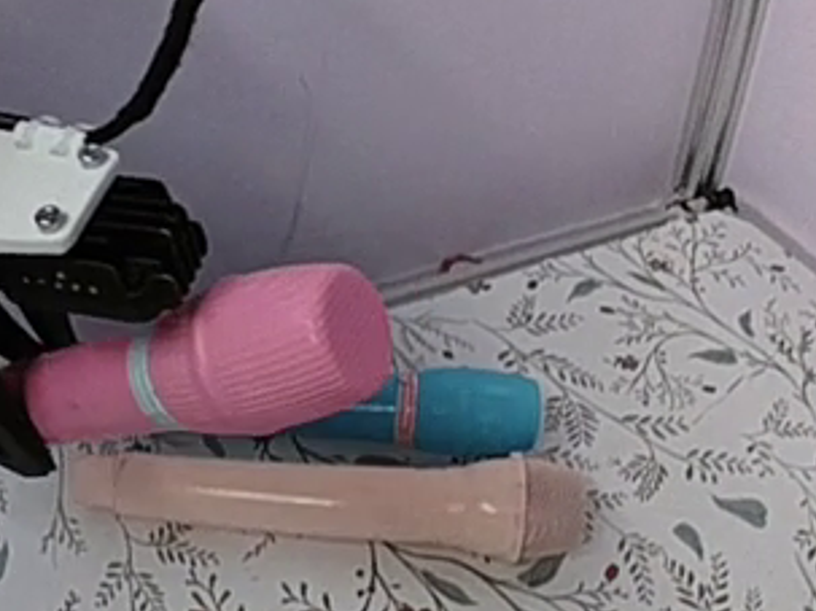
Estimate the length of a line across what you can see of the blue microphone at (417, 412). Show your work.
Actual span ~ 3.9 cm
Endpoints: (417, 372), (417, 453)
Span in pixels = 453 - 372 = 81 px
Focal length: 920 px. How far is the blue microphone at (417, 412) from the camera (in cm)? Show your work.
Distance from the camera = focal length * actual span / span in pixels = 920 * 3.9 / 81 = 44.3 cm
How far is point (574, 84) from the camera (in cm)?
61.3
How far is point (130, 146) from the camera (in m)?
0.507
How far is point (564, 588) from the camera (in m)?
0.389
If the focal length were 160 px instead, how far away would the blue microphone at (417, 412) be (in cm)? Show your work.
Distance from the camera = focal length * actual span / span in pixels = 160 * 3.9 / 81 = 7.7 cm
